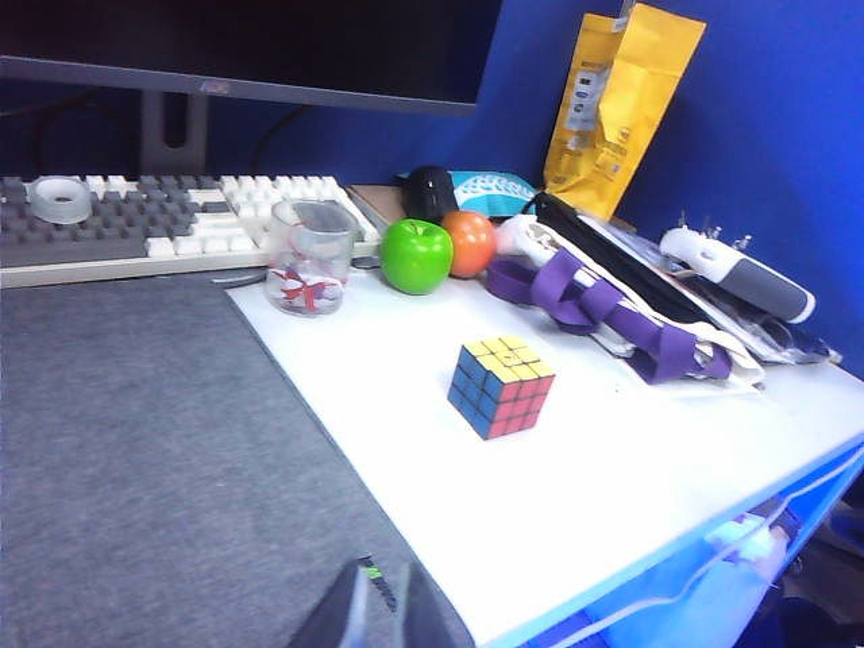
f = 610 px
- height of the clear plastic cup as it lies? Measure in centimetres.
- Approximately 8.8cm
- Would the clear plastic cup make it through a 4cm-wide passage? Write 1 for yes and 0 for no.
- 0
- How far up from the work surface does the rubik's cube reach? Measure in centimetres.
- Approximately 5.8cm
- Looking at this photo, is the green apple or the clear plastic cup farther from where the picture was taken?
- The green apple
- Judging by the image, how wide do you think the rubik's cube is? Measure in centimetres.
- Approximately 8.9cm
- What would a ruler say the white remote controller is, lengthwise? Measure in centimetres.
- Approximately 18.9cm
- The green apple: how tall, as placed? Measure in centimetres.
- Approximately 6.7cm
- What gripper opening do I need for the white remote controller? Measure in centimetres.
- Approximately 4.2cm
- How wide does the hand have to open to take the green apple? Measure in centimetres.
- Approximately 7.7cm
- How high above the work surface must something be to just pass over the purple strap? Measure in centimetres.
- Approximately 6.8cm
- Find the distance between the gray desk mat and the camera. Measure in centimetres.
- Approximately 35.6cm
